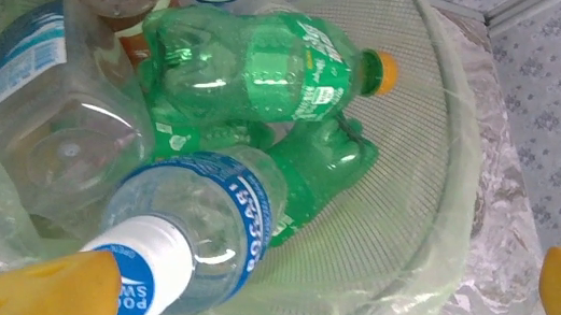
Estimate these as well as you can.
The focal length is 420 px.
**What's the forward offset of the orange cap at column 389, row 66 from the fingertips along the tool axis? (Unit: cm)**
20.2 cm

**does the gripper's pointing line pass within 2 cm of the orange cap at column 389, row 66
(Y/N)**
N

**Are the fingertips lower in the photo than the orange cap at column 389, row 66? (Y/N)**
Y

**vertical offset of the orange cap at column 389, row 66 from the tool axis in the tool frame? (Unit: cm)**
down 2.1 cm

